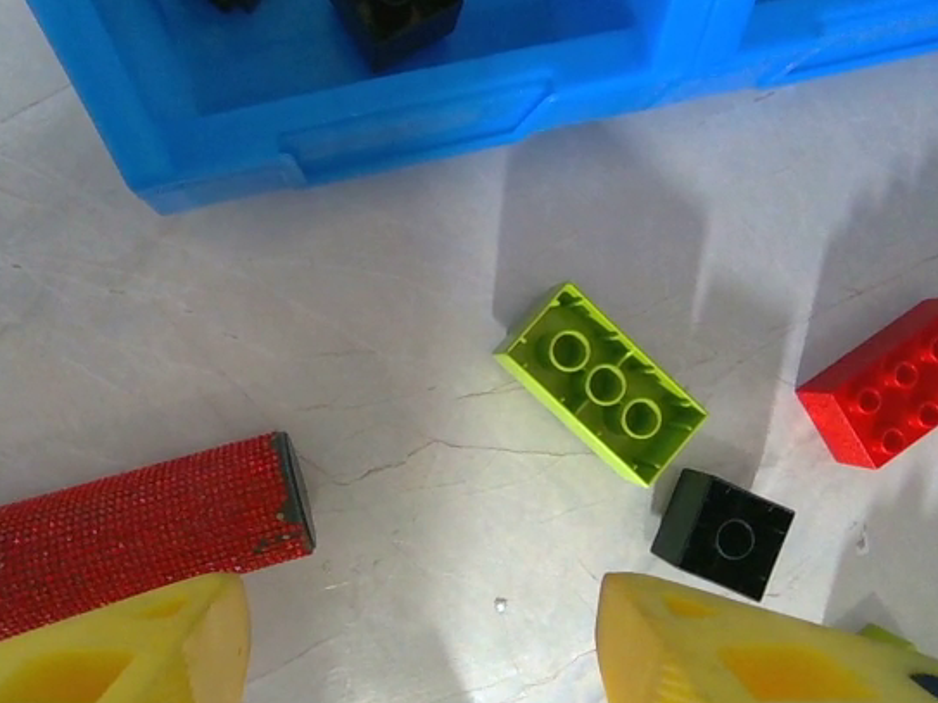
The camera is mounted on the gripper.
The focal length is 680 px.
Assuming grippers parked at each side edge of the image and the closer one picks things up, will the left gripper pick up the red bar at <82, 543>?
Yes.
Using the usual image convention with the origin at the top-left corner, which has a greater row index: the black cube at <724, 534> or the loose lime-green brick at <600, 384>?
The black cube.
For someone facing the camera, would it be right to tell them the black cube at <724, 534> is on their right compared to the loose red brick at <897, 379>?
Yes.
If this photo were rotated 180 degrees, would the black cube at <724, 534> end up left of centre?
Yes.
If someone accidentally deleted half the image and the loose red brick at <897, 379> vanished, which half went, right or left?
Right.
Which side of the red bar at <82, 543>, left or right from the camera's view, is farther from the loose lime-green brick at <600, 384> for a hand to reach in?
Left.
